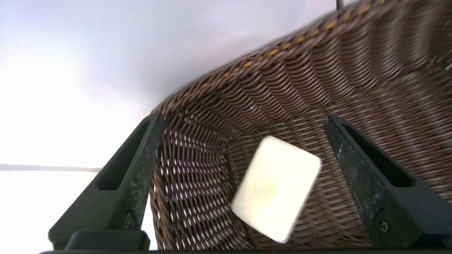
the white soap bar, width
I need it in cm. For the white soap bar, the width is 5.9 centimeters.
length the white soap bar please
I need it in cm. Along its longest axis, the white soap bar measures 8.5 centimeters.
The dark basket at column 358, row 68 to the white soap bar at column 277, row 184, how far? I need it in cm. Between the dark basket at column 358, row 68 and the white soap bar at column 277, row 184, the distance is 12.5 centimeters.
